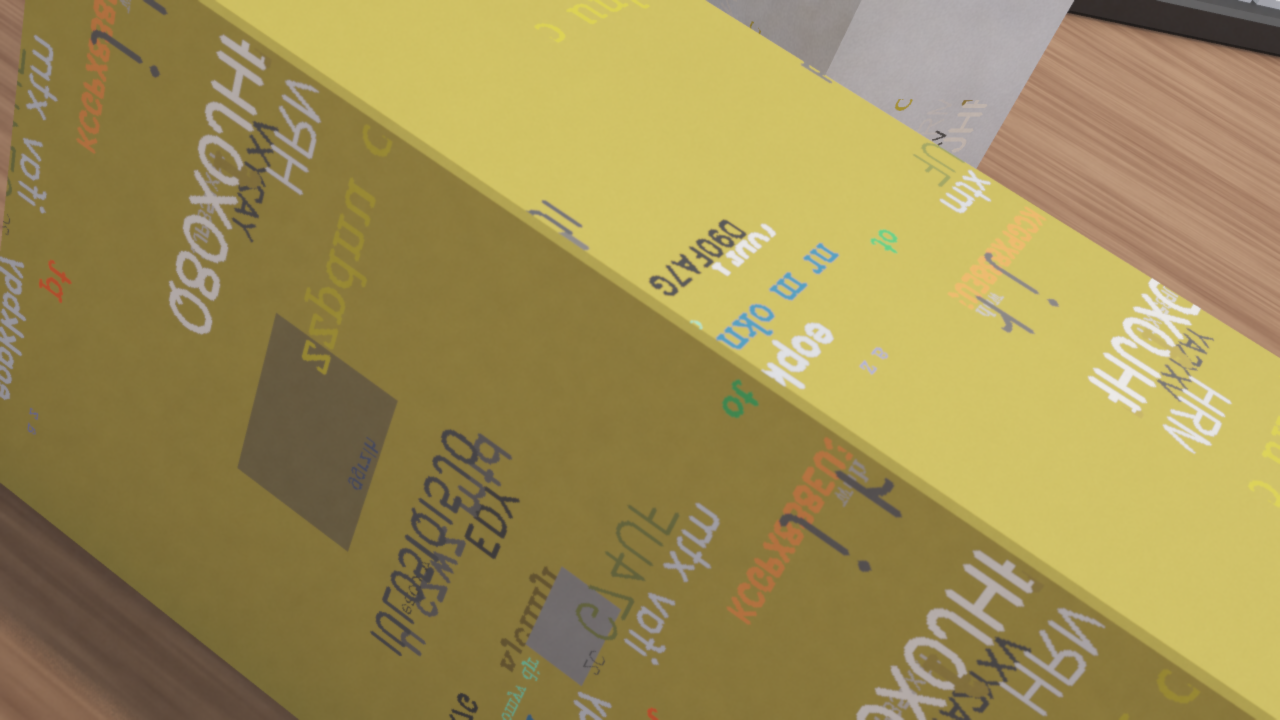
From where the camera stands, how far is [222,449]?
0.720 ft

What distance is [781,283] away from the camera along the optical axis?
0.180m

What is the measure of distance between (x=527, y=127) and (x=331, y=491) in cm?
5.8

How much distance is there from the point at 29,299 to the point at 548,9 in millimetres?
85

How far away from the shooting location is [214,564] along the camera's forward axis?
23.3 cm

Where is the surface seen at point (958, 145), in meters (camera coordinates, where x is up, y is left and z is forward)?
(0.057, -0.084, 0.422)

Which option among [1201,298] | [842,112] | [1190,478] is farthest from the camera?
[1201,298]

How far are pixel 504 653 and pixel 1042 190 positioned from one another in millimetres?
277

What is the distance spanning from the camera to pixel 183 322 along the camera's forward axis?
0.694 ft

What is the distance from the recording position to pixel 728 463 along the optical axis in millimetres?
175

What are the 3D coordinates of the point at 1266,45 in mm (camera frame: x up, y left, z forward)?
(111, -220, 562)

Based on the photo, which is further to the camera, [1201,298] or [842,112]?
[1201,298]

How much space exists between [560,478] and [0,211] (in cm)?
16.0

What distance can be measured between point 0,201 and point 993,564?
0.214 meters

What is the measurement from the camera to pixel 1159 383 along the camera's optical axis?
0.628 ft

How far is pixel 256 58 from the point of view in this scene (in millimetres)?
184

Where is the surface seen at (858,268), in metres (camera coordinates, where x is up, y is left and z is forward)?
(0.011, -0.026, 0.188)

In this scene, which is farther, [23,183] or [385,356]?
[23,183]

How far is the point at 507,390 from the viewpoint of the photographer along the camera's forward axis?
0.613ft

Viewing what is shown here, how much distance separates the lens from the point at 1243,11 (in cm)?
55.1

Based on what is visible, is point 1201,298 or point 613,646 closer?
point 613,646

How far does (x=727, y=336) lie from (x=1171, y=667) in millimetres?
56

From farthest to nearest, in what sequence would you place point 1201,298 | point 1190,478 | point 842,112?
1. point 1201,298
2. point 842,112
3. point 1190,478
